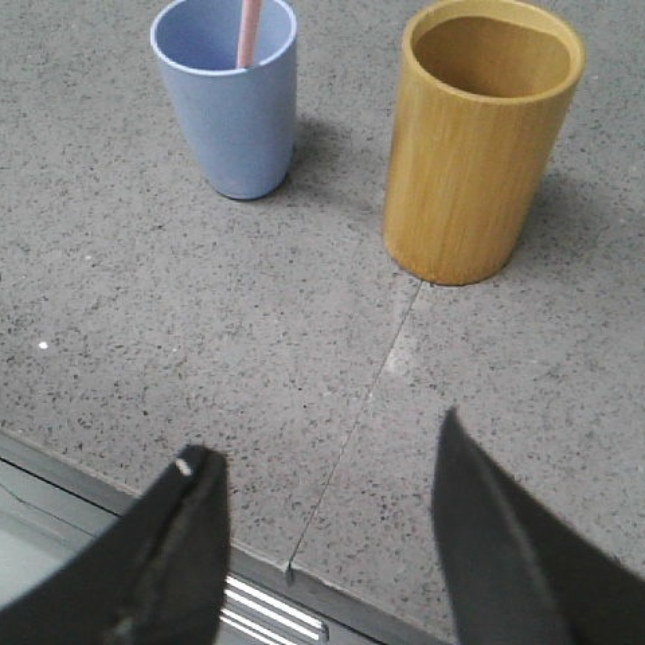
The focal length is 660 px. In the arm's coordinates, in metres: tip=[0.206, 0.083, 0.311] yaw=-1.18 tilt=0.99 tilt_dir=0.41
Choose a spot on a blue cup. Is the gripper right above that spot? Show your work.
Blue cup: at (235, 113)
Where the gripper would land: below the image
Gap right in the image ≈ -0.049 m
Gap up in the image ≈ 0.251 m
Image right, in the arm's axes = (cos(yaw), sin(yaw)) = (cos(-1.18), sin(-1.18)) = (0.381, -0.925)
Image up, in the arm's axes = (-sin(yaw), cos(yaw)) = (0.925, 0.381)
Move = gap right · image right + gap up · image up = -0.049 · (0.381, -0.925) + 0.251 · (0.925, 0.381) = (0.214, 0.141) m
New position = tip + move = (0.206, 0.083) + (0.214, 0.141) = (0.420, 0.224) m
Length of the move = √(0.214² + 0.141²) = 0.256 m
Lined up (within 0.02 m)? 0.256 ≥ 0.02, so no
